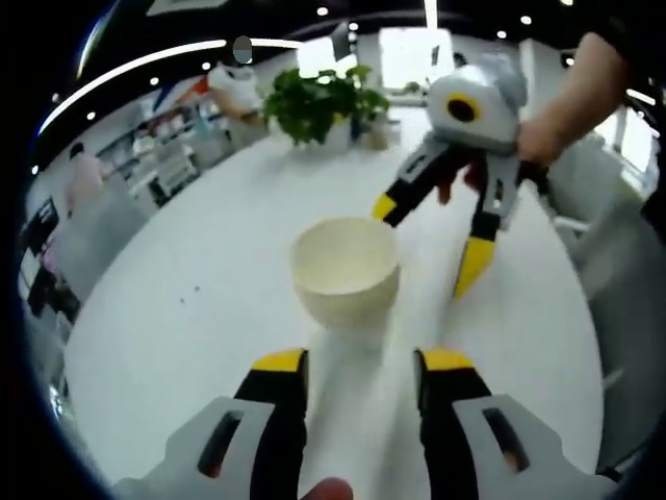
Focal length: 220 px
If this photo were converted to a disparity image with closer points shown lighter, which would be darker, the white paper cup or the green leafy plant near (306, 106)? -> the green leafy plant
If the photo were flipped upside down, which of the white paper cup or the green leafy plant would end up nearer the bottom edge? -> the green leafy plant
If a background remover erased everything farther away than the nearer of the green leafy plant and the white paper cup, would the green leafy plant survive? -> no
